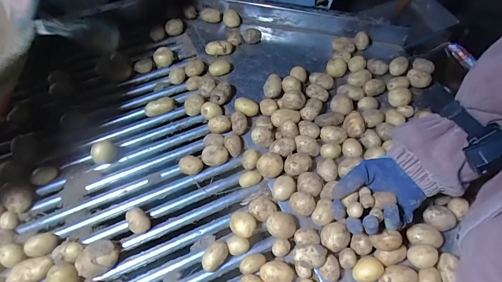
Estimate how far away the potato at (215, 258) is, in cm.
43.0
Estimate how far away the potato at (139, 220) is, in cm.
46.7
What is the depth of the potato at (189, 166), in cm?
51.1
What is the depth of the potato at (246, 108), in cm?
57.0
